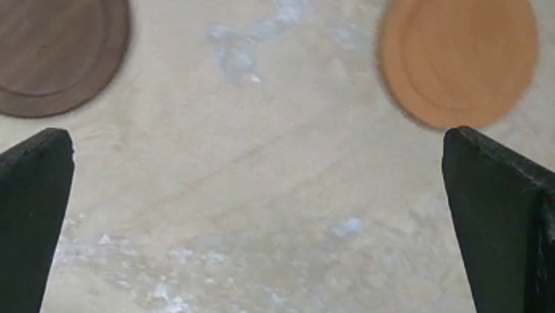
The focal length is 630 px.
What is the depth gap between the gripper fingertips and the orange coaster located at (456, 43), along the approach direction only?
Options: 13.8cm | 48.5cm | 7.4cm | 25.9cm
13.8cm
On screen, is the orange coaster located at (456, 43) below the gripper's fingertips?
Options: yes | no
no
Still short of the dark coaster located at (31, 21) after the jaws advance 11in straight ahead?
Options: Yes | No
No
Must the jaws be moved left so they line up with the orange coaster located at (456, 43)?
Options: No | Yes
No
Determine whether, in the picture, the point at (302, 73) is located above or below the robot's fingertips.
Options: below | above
above
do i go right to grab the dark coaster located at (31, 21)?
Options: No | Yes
No
